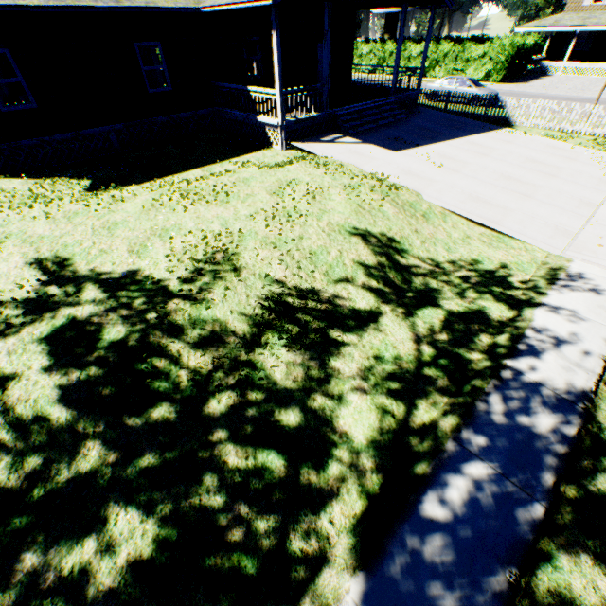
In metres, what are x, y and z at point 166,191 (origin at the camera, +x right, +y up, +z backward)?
(-4.07, 3.31, -9.01)

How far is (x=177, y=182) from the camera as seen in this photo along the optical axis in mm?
10180

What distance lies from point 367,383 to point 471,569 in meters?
2.41

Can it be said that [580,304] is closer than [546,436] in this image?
No

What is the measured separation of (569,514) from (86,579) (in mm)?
5369

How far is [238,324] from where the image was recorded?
18.4ft

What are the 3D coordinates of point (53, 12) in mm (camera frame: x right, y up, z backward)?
(-8144, 9473, -9891)

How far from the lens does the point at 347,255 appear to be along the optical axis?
6.90m

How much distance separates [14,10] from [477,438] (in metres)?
15.4

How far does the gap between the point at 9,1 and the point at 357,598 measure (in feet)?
50.8

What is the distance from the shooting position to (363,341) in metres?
5.57

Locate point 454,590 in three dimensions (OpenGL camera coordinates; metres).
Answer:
(1.52, -2.88, -3.04)

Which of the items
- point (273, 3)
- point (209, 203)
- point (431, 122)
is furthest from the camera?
point (431, 122)

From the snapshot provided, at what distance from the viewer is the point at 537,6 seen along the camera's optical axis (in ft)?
244

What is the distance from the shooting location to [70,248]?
6848mm

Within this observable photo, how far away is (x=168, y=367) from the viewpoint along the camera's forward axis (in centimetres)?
489

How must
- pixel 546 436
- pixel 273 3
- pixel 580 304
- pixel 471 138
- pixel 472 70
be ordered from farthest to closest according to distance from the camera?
pixel 472 70 → pixel 471 138 → pixel 273 3 → pixel 580 304 → pixel 546 436

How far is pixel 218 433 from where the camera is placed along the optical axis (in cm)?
431

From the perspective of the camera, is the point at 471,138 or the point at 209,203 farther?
the point at 471,138

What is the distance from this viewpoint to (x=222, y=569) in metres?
3.28

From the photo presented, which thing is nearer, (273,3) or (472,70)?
(273,3)

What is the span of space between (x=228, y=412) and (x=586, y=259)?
882cm

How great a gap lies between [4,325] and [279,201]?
638 centimetres
